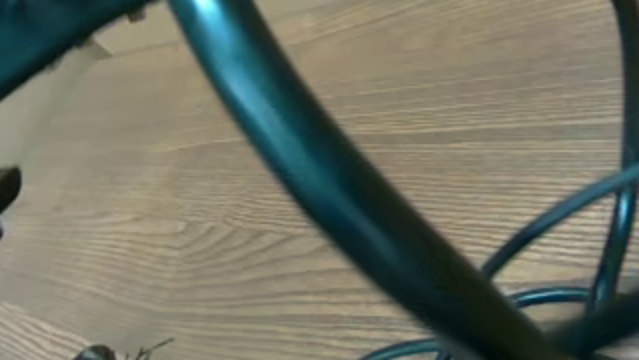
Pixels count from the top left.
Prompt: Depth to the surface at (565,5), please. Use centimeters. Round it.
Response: 45

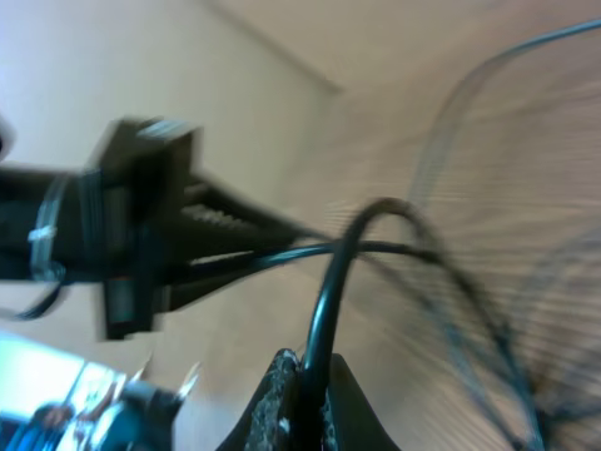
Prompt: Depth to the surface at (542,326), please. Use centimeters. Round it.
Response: 23

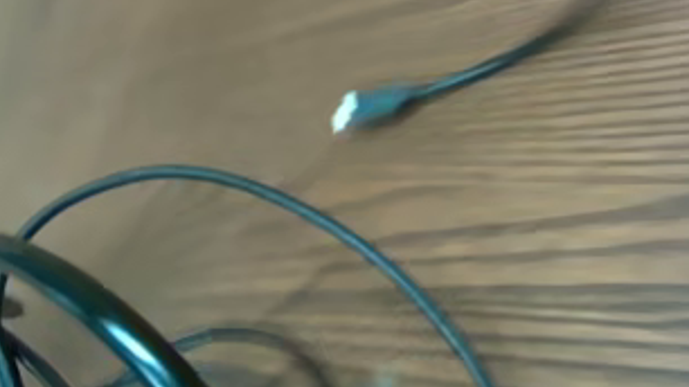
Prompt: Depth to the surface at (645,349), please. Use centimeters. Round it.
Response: 18

